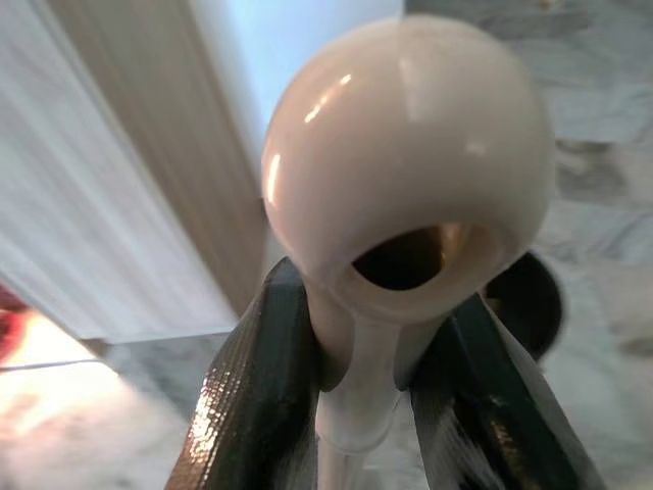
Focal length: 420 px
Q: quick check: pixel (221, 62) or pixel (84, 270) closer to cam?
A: Pixel (84, 270)
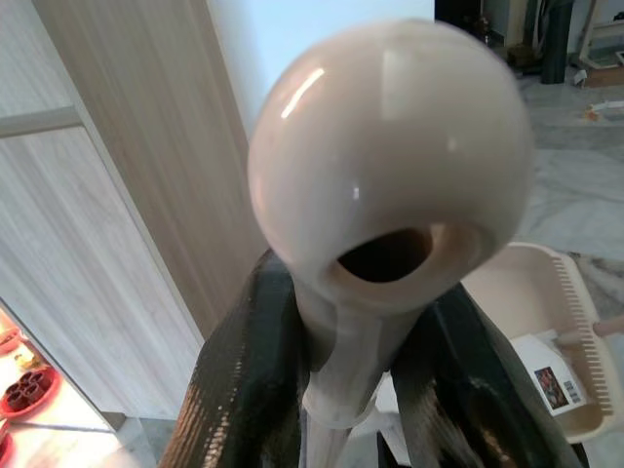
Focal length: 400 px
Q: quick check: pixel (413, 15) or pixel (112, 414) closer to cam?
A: Pixel (413, 15)
